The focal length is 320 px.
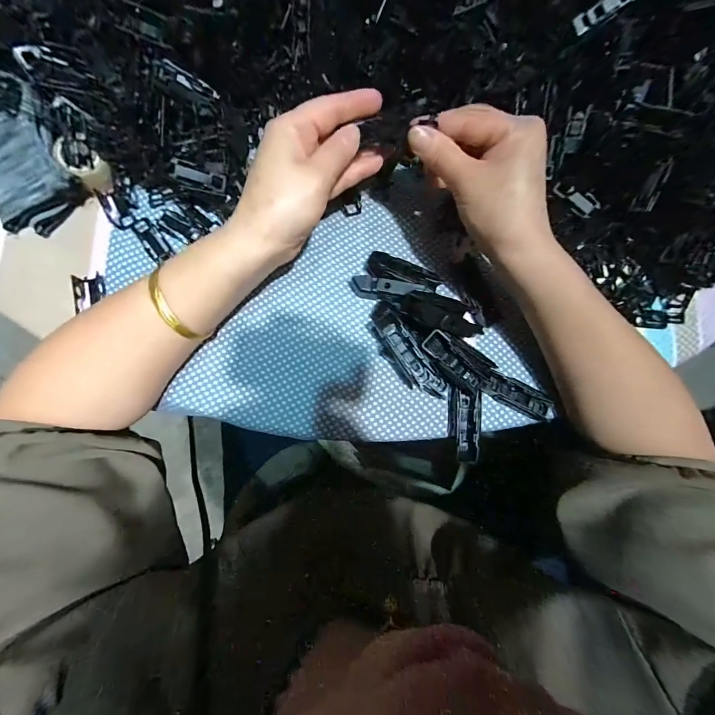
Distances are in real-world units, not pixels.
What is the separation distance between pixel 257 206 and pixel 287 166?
28mm

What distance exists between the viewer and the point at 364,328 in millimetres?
285

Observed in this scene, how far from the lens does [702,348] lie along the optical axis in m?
0.30

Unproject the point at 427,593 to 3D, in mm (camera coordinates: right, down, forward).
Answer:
(52, 175, 240)

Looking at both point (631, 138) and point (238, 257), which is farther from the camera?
point (631, 138)

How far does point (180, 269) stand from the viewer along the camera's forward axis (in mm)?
207

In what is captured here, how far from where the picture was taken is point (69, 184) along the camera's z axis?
257mm

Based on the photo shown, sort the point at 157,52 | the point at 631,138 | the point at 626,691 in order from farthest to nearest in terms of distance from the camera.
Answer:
the point at 631,138 → the point at 157,52 → the point at 626,691

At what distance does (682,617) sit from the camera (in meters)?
0.17

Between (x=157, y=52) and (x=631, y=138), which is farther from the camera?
(x=631, y=138)

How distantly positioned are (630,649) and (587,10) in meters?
0.47

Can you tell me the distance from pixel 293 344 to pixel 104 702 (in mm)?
221

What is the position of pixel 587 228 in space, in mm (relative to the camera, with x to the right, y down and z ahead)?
(203, -114, 287)

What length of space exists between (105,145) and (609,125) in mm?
416

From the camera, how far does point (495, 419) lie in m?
0.28

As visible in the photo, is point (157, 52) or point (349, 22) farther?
point (349, 22)

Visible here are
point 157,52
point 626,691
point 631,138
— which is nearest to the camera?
point 626,691

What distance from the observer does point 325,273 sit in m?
0.29

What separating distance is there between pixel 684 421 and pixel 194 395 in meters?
0.38

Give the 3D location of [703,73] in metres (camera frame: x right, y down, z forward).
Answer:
(0.278, -0.228, 0.261)

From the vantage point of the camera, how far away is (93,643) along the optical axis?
0.485ft

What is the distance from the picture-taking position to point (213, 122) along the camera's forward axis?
260mm

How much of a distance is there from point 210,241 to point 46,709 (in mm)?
225
